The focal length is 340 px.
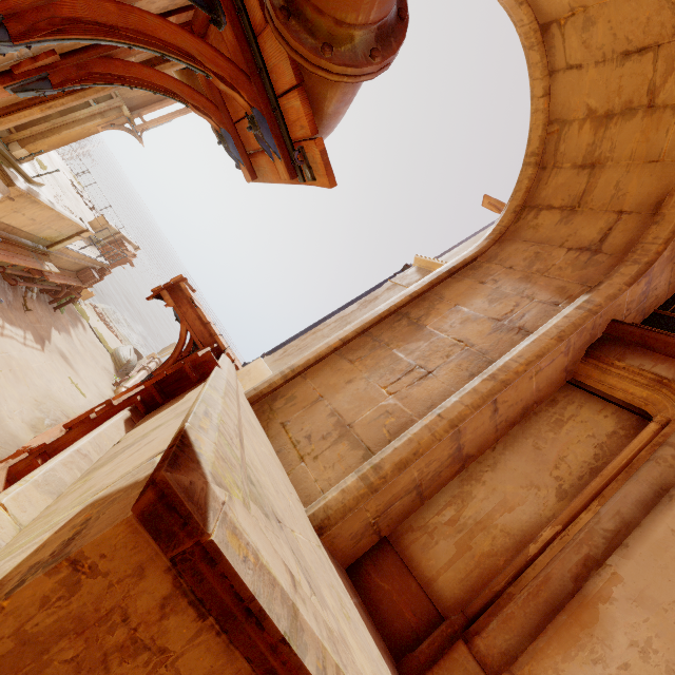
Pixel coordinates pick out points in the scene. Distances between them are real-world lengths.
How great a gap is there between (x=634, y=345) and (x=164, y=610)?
220 inches

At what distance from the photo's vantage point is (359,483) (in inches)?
137

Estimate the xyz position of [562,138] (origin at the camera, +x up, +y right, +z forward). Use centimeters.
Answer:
(348, 394, 591)

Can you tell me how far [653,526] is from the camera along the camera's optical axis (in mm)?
2818

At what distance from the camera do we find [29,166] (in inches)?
551

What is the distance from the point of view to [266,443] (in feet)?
13.0

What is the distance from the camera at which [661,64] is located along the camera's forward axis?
4531 millimetres

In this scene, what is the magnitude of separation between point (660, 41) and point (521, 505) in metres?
6.18

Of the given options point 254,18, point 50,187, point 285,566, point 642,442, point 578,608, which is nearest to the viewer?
point 285,566

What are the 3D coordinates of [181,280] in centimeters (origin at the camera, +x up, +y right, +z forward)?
(110, -296, 643)

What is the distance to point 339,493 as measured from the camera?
348 cm

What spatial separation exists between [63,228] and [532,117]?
1345cm

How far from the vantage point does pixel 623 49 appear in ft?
15.5

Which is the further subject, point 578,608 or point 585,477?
point 585,477

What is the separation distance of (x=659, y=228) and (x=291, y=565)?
6.20 meters

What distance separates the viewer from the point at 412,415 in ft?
13.5

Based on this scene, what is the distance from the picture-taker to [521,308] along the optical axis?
16.3 feet

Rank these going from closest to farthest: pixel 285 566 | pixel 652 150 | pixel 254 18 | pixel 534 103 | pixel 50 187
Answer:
pixel 285 566
pixel 254 18
pixel 652 150
pixel 534 103
pixel 50 187

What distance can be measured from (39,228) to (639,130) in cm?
1448

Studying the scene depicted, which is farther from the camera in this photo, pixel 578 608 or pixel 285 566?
pixel 578 608

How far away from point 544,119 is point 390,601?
25.3 ft

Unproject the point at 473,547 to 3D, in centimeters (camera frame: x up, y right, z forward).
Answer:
(-220, 142, 353)

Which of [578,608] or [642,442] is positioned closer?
[578,608]
